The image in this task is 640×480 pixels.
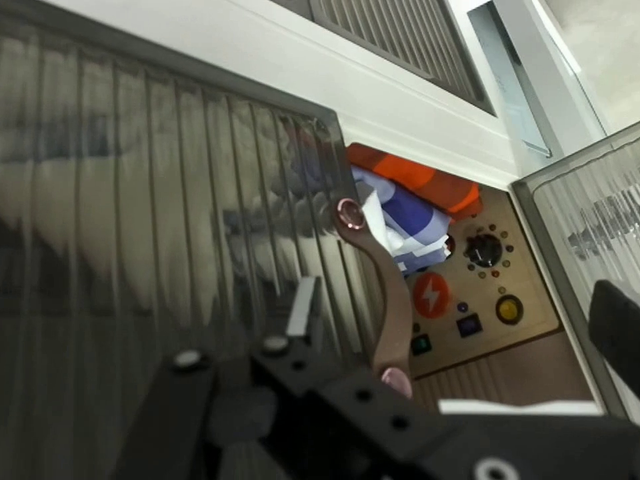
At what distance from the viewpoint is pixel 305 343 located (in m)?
0.12

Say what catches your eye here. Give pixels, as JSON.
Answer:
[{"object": "brown strap handle", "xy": [398, 300]}]

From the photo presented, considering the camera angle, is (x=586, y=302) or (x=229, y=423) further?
(x=586, y=302)

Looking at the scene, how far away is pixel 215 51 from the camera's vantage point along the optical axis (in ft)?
0.73

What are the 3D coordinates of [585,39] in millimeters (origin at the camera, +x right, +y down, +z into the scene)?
(966, -732, 1713)

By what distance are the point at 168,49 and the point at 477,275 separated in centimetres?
29.8

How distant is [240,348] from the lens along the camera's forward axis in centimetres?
17.2

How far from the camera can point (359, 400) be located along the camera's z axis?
0.294ft

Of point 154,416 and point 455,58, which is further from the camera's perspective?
point 455,58

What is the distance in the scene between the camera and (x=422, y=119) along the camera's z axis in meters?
0.33

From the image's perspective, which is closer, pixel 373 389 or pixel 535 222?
pixel 373 389

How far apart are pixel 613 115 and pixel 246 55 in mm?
2427

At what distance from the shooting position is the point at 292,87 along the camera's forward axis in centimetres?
25.0

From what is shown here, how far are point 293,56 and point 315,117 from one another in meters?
0.04

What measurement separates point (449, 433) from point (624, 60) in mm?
2248

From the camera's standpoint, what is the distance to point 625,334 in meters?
0.13

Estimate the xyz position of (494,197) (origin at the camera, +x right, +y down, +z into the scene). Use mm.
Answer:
(144, -35, 393)

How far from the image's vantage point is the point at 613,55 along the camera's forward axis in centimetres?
180.4
